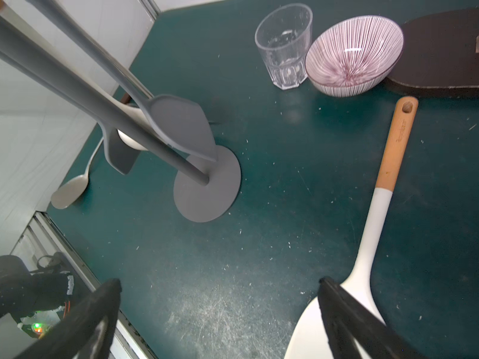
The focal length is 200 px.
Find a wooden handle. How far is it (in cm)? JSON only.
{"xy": [406, 107], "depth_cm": 26.3}
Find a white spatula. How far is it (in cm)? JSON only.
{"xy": [308, 345], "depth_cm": 20.0}
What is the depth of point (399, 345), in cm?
6.1
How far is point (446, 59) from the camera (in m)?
0.258
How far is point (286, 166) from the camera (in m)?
0.318
